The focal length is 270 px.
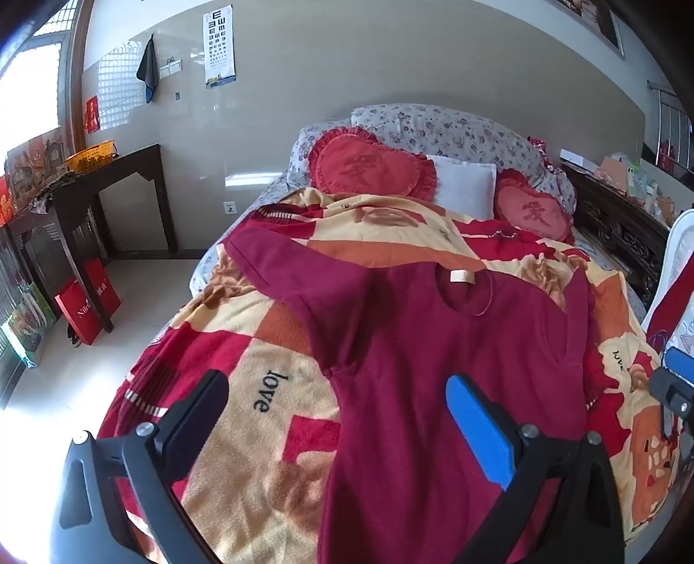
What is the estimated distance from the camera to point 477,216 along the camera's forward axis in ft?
2.643

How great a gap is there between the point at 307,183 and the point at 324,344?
0.833 meters

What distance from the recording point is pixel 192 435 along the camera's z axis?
7.4 centimetres

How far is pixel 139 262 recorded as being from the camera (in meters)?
1.563

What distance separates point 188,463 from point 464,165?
108.4 cm

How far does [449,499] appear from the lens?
18.0 centimetres

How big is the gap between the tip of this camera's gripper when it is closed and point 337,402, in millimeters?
165

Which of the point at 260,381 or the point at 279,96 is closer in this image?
the point at 260,381

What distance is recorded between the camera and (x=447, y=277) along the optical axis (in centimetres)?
39.9

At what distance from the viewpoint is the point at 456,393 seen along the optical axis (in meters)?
0.099

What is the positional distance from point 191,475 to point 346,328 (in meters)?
0.238

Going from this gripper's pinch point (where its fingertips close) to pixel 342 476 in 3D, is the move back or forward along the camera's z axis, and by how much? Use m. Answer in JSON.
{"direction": "forward", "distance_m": 0.070}

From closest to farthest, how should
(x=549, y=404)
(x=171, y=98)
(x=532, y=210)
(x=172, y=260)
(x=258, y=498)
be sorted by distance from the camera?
(x=258, y=498) < (x=549, y=404) < (x=532, y=210) < (x=171, y=98) < (x=172, y=260)

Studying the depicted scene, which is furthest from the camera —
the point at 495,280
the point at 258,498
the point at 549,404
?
the point at 495,280

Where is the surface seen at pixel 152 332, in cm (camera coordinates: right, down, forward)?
(-90.4, 17.4, 107.8)

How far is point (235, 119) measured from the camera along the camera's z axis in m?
1.122

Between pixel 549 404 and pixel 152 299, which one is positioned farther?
pixel 152 299

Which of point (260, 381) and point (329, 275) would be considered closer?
point (260, 381)

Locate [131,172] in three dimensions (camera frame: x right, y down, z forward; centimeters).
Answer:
(-112.5, -68.7, 102.1)

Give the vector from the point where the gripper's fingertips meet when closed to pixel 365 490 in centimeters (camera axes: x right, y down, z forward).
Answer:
(2.7, 13.9, 6.1)

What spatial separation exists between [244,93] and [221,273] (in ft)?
3.907

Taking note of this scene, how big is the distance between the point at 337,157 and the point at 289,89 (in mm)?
615

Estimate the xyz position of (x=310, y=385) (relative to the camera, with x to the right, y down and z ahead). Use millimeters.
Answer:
(-28, 101, 289)

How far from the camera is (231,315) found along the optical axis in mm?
361

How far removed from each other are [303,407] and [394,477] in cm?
12.3

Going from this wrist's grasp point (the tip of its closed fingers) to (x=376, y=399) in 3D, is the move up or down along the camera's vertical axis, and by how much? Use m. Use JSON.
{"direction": "down", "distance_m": 0.075}

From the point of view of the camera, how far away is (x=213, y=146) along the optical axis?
4.005ft
